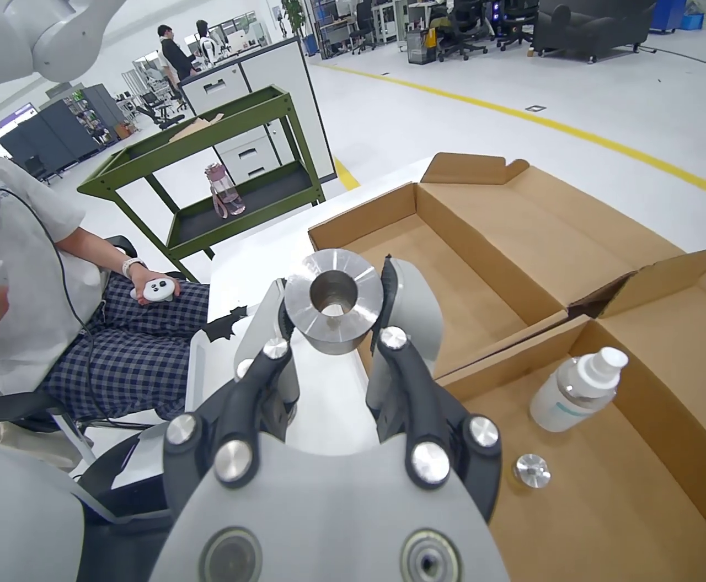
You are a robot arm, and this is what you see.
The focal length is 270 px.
quick q: the surface at (446, 370) under 60 cm from the cam? Return a boolean.
Answer:
true
Measure how much further back the surface at (349, 120) is relative to the surface at (273, 160).
Answer:
89.8 cm
If you measured from the camera, would the surface at (589, 263) or the small white bottle located at (574, 394) be closer?
Answer:
the small white bottle located at (574, 394)
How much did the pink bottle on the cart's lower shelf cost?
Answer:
Can't tell from the photo.
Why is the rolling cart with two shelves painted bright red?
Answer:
It's actually green, not red.
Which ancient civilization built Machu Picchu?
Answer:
Machu Picchu was built by the Inca civilization.
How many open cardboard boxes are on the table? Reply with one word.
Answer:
Two
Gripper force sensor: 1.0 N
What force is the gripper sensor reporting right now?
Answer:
The gripper force sensor reads 1.0 N.
The spot located at (530, 469) — depth?
Answer:
19.7 cm
